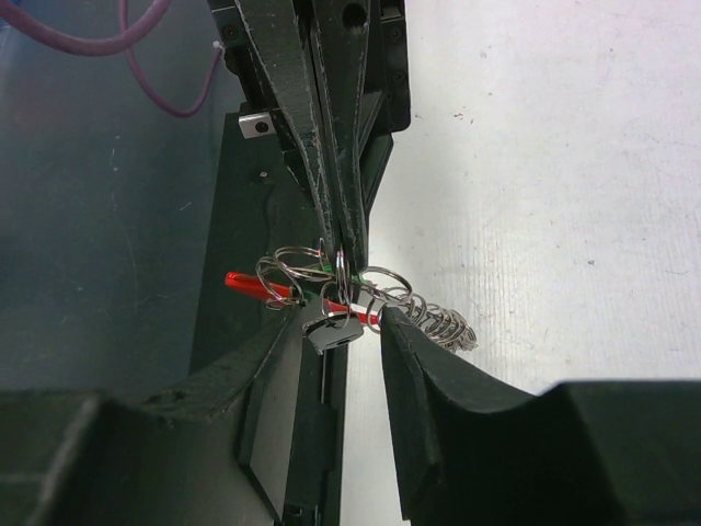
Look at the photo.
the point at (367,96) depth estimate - 0.17 m
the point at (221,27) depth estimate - 0.16 m
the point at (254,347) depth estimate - 0.10 m
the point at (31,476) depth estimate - 0.03 m
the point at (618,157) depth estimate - 0.41 m
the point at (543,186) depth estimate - 0.42 m
